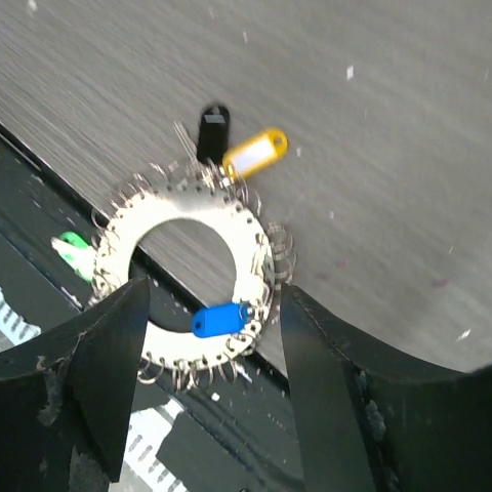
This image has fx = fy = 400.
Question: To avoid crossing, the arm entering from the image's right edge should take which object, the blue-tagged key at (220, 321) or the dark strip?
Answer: the blue-tagged key

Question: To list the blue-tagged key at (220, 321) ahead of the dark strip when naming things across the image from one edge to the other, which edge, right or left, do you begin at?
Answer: right

